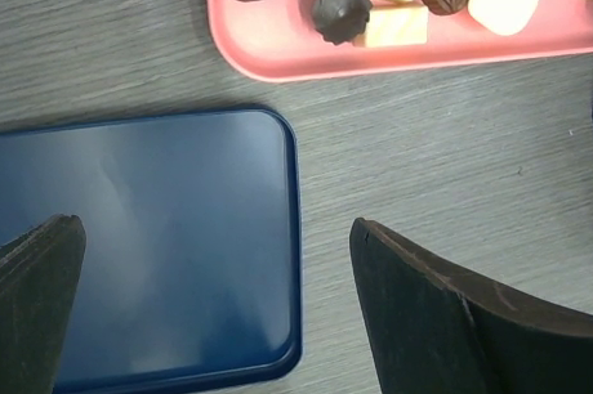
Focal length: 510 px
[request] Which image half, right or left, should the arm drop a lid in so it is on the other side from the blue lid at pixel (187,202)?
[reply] right
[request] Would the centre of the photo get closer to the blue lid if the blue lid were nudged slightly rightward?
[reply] yes
